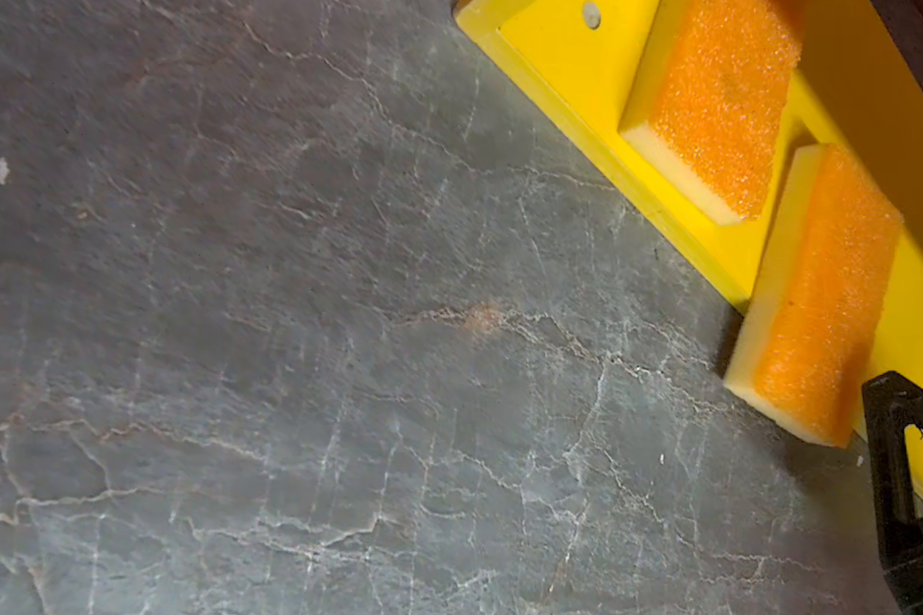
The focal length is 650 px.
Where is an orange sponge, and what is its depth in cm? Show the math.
Pixel: (824, 275)
Opposite edges: (783, 425), (851, 154)
Span in pixels = sqrt((851 - 783)^2 + (425 - 154)^2) = 279 px
Actual span ≈ 13.1 cm
Distance from the camera = focal length * actual span / span in pixels = 650 * 13.1 / 279 = 30.5 cm
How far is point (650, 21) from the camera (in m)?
0.264
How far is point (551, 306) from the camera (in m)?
0.247
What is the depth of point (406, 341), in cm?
21.2
